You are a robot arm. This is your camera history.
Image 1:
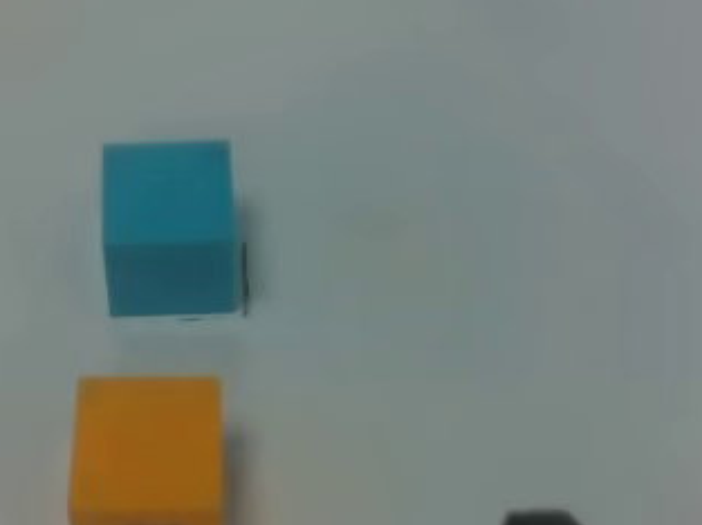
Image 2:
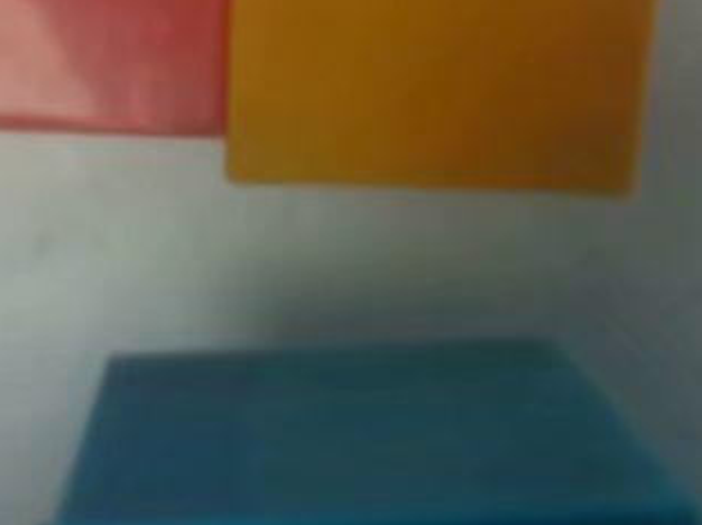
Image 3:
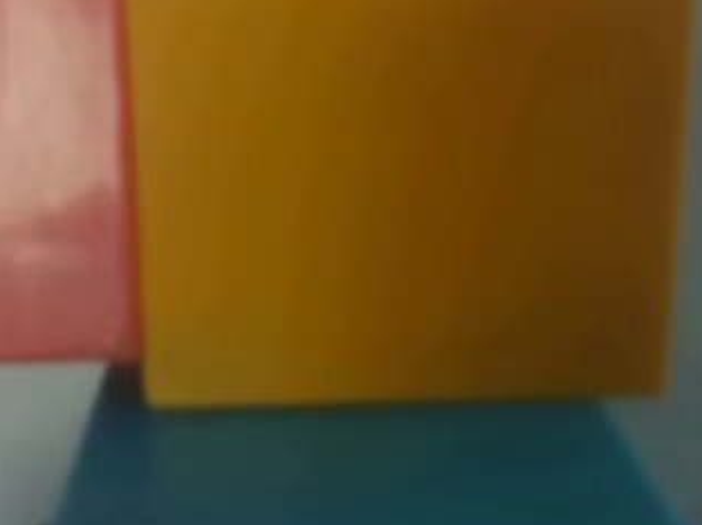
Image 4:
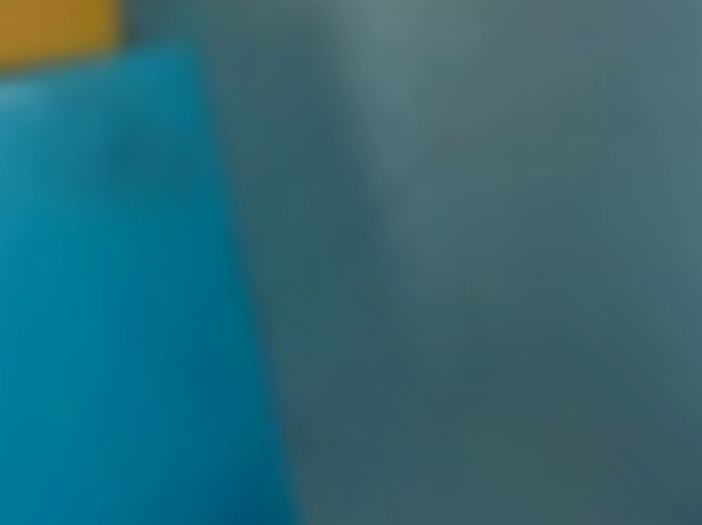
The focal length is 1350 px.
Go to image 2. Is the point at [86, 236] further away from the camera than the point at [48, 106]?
Yes.
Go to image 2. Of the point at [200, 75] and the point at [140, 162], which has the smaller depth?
The point at [200, 75].
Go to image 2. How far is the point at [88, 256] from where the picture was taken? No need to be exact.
17 centimetres.
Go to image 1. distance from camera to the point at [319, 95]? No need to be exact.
50 centimetres.
